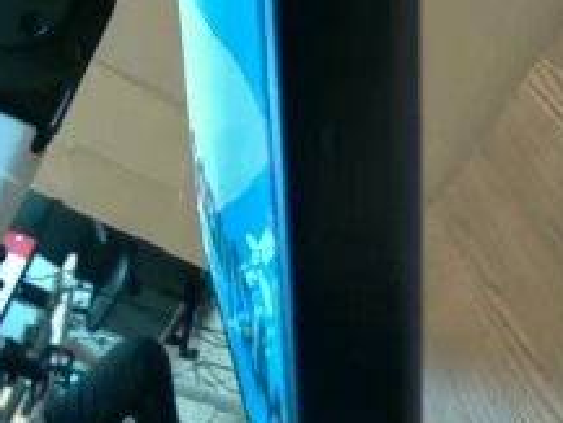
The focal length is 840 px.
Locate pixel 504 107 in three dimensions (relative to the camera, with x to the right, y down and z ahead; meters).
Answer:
(0.229, -0.106, 0.864)

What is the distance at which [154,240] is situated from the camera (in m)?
0.93

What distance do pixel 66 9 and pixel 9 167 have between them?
0.05 meters

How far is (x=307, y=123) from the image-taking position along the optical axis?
50mm

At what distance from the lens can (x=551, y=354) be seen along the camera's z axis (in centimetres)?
62.5

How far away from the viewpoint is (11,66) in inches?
9.23

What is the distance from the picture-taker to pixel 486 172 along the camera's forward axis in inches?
32.71

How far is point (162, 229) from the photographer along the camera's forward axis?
925mm

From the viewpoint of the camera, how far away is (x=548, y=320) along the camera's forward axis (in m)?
0.65

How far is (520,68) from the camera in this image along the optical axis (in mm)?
876

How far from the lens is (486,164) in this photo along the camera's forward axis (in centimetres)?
83.8

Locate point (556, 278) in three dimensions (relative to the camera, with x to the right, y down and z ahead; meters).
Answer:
(0.217, 0.053, 0.658)

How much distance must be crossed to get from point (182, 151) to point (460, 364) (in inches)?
14.15

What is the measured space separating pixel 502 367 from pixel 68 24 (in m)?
0.53

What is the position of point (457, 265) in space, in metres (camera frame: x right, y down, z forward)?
(0.169, 0.053, 0.800)
